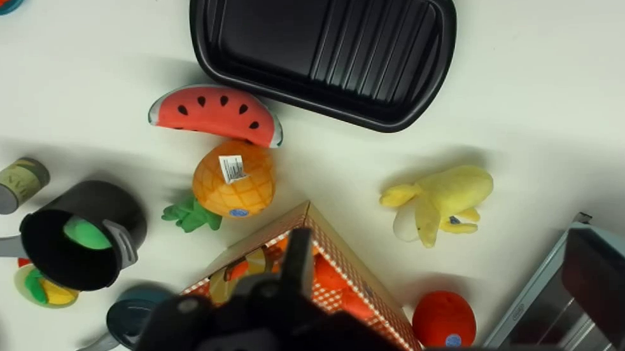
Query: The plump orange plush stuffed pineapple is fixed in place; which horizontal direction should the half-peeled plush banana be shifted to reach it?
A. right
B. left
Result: B.
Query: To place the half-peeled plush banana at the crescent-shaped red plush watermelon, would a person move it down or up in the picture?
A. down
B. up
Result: B.
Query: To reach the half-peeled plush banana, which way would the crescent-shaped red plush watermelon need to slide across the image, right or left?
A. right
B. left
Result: A.
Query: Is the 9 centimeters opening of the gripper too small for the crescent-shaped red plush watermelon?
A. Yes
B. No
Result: B.
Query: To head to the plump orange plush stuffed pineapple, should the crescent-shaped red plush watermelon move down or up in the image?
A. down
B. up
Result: A.
